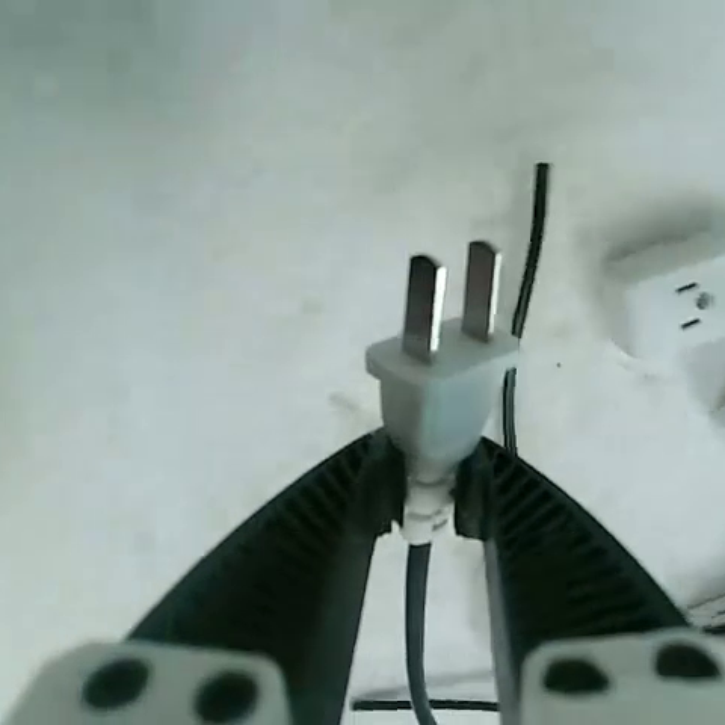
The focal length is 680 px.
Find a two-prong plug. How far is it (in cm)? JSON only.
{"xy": [440, 370], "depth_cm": 11.6}
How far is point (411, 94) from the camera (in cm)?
18.4
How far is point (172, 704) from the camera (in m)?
0.068
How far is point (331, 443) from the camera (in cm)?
21.4
